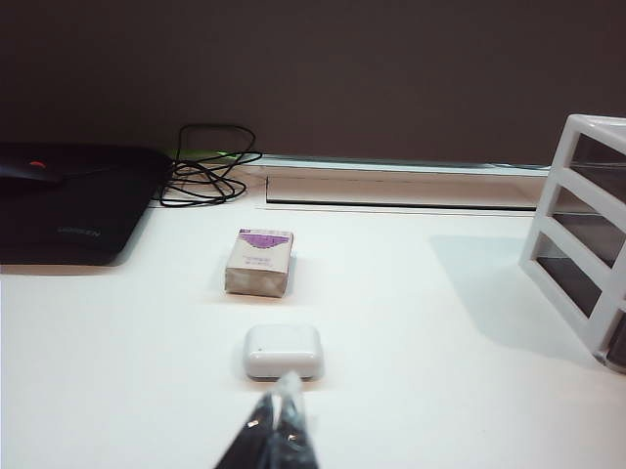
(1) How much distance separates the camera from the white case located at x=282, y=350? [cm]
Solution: 31.4 cm.
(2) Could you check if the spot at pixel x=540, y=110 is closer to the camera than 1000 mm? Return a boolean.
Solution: True
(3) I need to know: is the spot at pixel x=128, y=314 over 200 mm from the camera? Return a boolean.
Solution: True
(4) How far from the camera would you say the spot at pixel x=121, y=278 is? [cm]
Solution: 39.8 cm.
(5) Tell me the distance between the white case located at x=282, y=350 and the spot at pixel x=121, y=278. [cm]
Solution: 17.7 cm.
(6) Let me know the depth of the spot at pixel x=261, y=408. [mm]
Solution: 287 mm.
